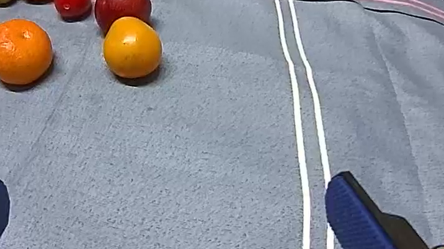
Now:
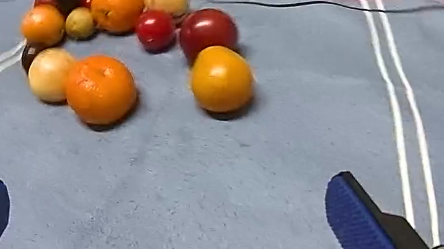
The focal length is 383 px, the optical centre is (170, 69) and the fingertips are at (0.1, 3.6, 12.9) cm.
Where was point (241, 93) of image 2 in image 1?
[150, 62]
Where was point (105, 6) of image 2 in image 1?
out of view
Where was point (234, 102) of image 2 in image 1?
[143, 70]
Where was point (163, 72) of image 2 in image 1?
[77, 39]
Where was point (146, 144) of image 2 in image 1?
[60, 104]
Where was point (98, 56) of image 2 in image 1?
[18, 20]
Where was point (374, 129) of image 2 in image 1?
[273, 103]
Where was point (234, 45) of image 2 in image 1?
[147, 18]
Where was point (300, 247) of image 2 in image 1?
[201, 203]
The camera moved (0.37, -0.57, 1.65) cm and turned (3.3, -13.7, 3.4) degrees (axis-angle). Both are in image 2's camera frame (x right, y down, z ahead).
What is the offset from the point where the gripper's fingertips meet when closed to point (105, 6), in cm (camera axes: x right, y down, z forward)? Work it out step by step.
Same point in image 1: out of view, so can't triangulate
Depth ≈ 30.8 cm
Right of the camera = (x − centre x) × depth / focal length = (105 − 170) × 30.8 / 383 = -5.2 cm
Down from the camera = (y − centre y) × depth / focal length = (6 − 69) × 30.8 / 383 = -5.1 cm
From the fingertips = (right, down, depth) − fingertips = (-5.2, -5.1, 30.8) − (0.1, 3.6, 12.9) = (-5.3, -8.7, 17.9) cm
Between the fingers? no
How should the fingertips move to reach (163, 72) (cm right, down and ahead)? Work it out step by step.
Same point in image 1: (77, 39)
Lens distortion: small
With the camera's turn undone = (77, 39) rotated by (-3.3, 13.7, -3.4) degrees = (170, 64)
Parallax in y = 64 − 72 = -8 px, too small to triangulate
Depth ≈ 26.9 cm
Right of the camera = (x − centre x) × depth / focal length = (163 − 170) × 26.9 / 383 = -0.5 cm
Down from the camera = (y − centre y) × depth / focal length = (72 − 69) × 26.9 / 383 = 0.2 cm
From the fingertips = (right, down, depth) − fingertips = (-0.5, 0.2, 26.9) − (0.1, 3.6, 12.9) = (-0.6, -3.4, 14.0) cm
Between the fingers? no
